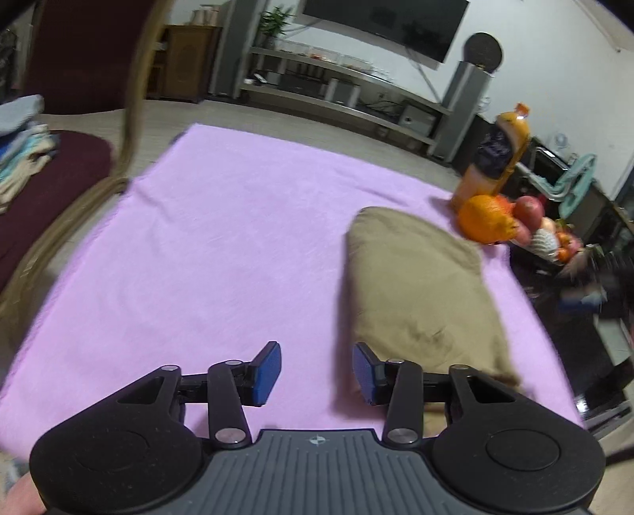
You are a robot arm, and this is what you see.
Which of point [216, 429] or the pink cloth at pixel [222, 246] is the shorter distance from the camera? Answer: point [216, 429]
